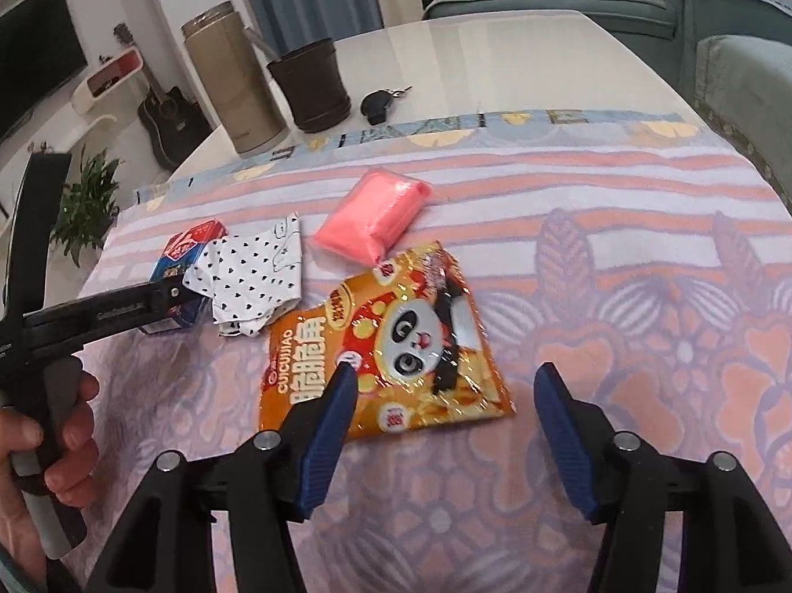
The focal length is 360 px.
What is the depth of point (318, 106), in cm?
32.6
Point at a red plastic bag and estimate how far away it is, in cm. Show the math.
Location: (380, 207)
Opposite edges: (342, 256), (402, 175)
Apparent span = sqrt((402 - 342)**2 + (256 - 175)**2) = 101 px
Real span ~ 5.7 cm
Distance = focal length * real span / apparent span = 360 * 5.7 / 101 = 20.3 cm
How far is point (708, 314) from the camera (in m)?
0.13
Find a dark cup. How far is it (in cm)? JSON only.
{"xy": [306, 73], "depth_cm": 29.3}
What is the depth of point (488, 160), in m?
0.23
